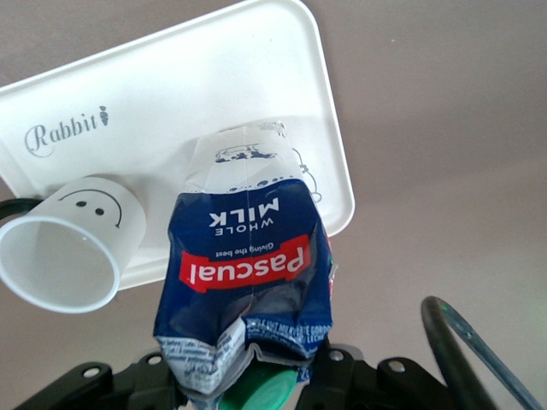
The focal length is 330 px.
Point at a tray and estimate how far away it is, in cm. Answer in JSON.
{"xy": [120, 114], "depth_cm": 28.4}
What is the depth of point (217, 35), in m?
0.255
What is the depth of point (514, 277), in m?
0.384
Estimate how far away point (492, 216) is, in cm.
34.3
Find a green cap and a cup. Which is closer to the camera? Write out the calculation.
Green cap: pixel (265, 386), depth ≈ 11.2 cm
Cup: pixel (67, 251), depth ≈ 30.8 cm
Depths: 11.2 < 30.8
Answer: green cap
